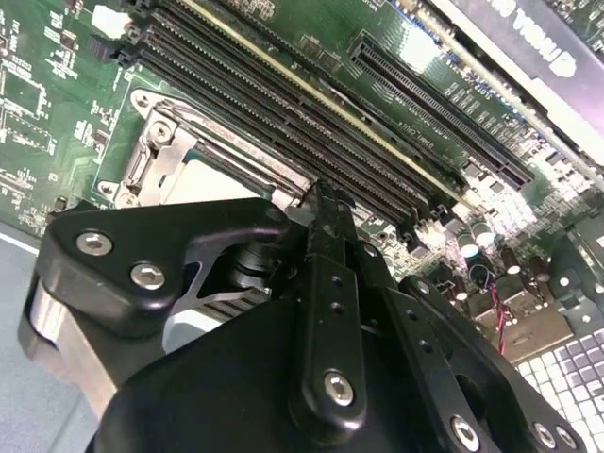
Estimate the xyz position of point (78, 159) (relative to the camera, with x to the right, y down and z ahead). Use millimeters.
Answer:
(-105, -31, 177)

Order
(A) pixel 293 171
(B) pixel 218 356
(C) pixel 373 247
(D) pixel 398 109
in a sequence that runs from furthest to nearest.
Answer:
(A) pixel 293 171 > (D) pixel 398 109 > (C) pixel 373 247 > (B) pixel 218 356

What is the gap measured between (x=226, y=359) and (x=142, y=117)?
0.421ft

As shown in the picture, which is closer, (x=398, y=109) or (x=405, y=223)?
(x=398, y=109)

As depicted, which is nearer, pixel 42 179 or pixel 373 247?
pixel 373 247

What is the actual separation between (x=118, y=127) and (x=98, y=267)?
0.118 meters

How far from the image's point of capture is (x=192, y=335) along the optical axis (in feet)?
0.779

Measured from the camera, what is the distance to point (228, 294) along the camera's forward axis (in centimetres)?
10.5

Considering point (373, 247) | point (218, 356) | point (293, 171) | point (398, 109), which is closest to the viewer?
point (218, 356)

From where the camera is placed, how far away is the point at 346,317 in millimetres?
81

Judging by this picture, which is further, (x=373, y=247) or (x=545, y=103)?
(x=373, y=247)

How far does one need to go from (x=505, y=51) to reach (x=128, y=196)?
0.166m

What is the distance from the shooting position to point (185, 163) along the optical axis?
164 mm

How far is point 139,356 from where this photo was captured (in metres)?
0.067

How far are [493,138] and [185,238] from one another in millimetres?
124

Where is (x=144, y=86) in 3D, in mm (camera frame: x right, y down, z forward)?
(-63, -56, 151)

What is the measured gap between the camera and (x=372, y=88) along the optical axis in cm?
14.2

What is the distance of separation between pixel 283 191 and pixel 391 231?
5.8 centimetres

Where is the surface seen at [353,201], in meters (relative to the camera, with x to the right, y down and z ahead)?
(0.023, -0.010, 0.159)

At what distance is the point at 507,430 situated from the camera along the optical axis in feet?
0.258

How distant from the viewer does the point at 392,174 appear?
0.160 metres

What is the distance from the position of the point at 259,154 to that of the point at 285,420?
121 millimetres

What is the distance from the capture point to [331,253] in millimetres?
108
